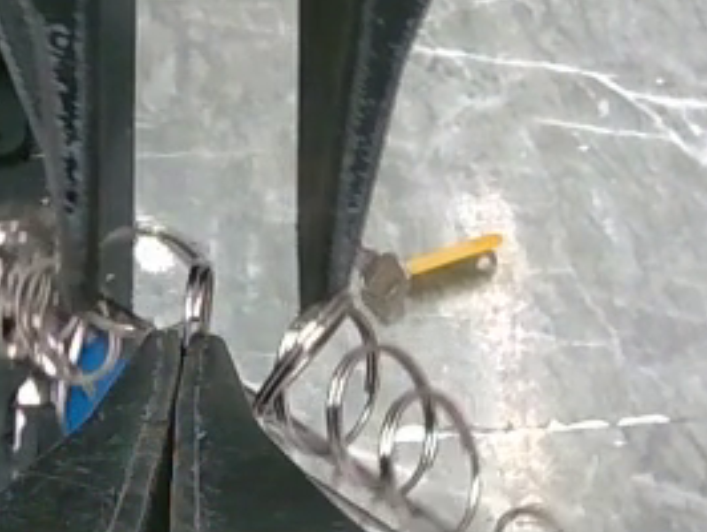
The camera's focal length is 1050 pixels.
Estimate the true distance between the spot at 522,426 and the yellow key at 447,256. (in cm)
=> 7.4 centimeters
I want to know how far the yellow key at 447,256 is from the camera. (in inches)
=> 17.4 inches
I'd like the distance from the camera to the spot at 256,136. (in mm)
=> 488 millimeters
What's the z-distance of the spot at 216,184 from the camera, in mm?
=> 478 millimeters
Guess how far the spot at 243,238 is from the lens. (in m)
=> 0.466 meters
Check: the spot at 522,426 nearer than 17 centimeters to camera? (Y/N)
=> N
